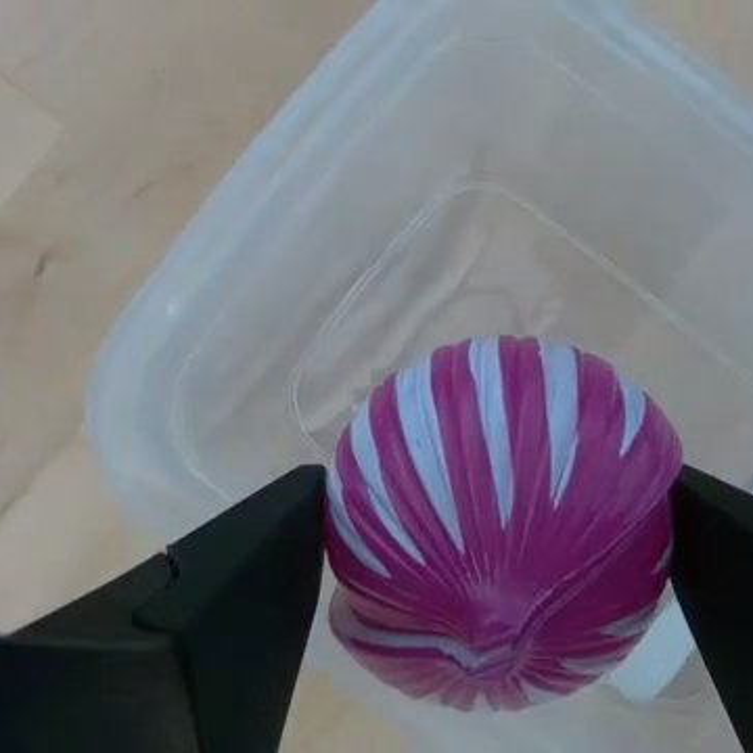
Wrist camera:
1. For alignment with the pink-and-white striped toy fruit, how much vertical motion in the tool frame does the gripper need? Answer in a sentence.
On the wrist cam picture, the pink-and-white striped toy fruit is away from where the fingers aim, vertically, by 0.6 inches up.
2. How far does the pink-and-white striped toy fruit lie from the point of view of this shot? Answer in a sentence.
The estimated depth of the pink-and-white striped toy fruit from the camera is 3.5 inches.
